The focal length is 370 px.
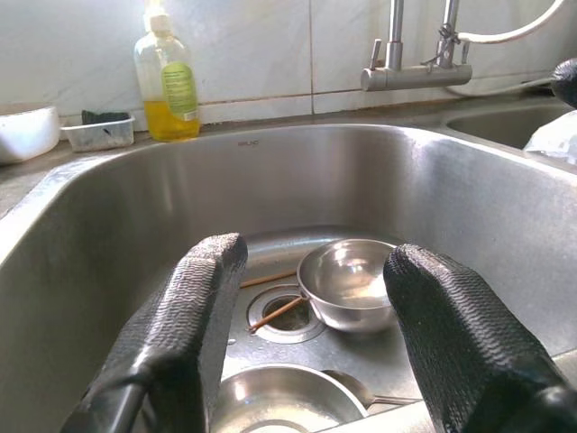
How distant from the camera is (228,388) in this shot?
35.0 cm

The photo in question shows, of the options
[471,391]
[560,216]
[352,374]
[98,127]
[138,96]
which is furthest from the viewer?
[138,96]

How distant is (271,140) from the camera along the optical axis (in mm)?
525

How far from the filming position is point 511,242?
365 millimetres

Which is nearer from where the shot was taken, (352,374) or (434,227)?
(352,374)

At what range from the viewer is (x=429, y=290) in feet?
0.258

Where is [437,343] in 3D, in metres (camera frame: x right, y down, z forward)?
(0.029, 0.026, 0.073)

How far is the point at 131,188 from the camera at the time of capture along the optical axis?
439 mm

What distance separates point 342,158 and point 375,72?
0.124 m

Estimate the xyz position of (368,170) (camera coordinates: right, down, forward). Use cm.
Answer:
(10.8, -6.4, 52.7)

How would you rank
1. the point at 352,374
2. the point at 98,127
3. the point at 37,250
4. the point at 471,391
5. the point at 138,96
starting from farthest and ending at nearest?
the point at 138,96
the point at 98,127
the point at 352,374
the point at 37,250
the point at 471,391

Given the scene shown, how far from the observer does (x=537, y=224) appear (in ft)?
1.107

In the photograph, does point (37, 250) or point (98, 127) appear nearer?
point (37, 250)

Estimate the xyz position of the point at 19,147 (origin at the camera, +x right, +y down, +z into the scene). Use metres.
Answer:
(-0.306, -0.076, 0.405)

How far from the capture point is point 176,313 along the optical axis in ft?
0.205

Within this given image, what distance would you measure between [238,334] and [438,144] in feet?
1.115

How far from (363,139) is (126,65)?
338 millimetres

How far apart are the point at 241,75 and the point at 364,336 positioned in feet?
1.302

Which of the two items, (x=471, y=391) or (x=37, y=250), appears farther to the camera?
(x=37, y=250)

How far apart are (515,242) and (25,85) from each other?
0.605m

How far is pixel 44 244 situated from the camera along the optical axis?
281 mm

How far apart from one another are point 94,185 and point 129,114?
0.161 meters

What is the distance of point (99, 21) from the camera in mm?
459
